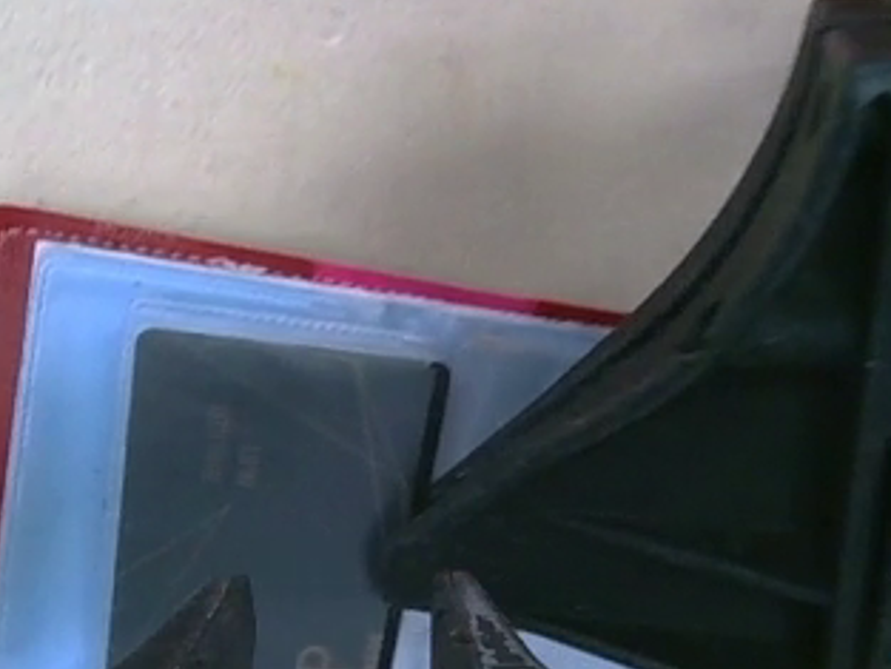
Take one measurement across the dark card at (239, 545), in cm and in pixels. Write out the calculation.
Real size ≈ 4.5 cm
Endpoints: (121, 532), (370, 561)
Size in pixels = √((370 - 121)² + (561 - 532)²) = 251 px
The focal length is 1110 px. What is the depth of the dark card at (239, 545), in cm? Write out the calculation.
Distance from the camera = focal length · real size / size in pixels = 1110 · 4.5 / 251 = 19.9 cm
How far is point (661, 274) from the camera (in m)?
0.247
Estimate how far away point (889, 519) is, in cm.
14.6
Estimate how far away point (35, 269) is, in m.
0.186
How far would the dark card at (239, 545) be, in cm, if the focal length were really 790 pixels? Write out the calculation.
Distance from the camera = focal length · real size / size in pixels = 790 · 4.5 / 251 = 14.2 cm
